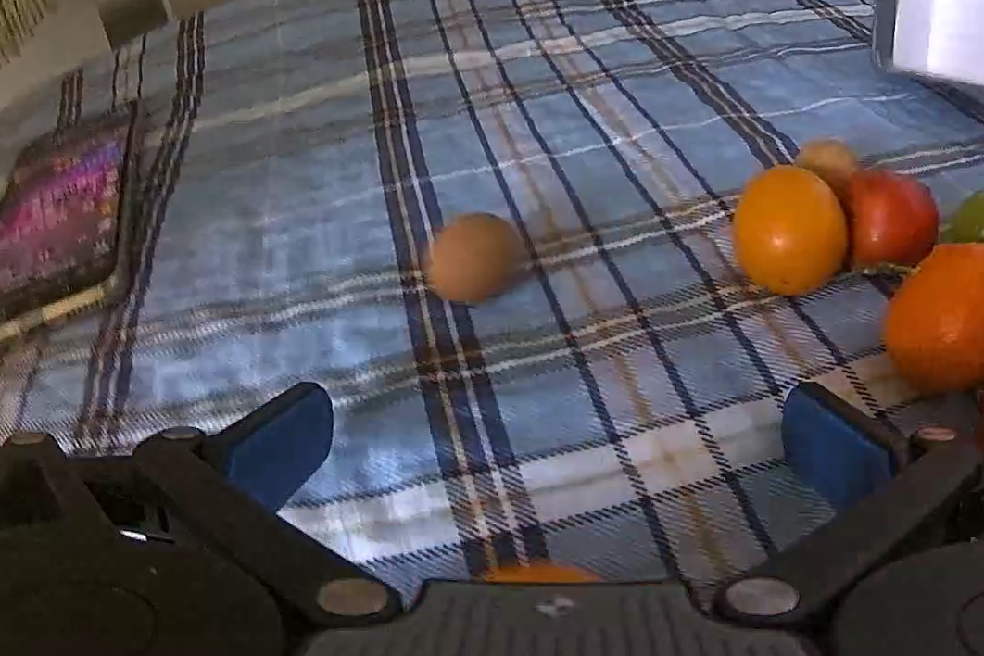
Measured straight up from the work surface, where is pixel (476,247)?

~1.6 centimetres.

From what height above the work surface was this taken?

~13.4 centimetres.

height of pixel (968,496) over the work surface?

~5.3 centimetres.

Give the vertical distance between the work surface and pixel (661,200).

~0.0 centimetres.

